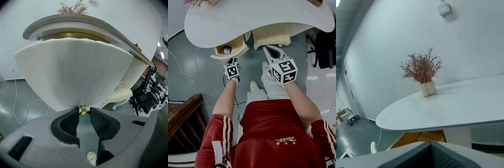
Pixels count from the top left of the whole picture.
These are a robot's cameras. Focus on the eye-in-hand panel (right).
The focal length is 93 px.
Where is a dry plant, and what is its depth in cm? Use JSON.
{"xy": [422, 69], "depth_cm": 50.3}
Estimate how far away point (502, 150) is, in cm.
74.2
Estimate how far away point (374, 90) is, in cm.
168.6
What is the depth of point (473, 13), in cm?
50.1
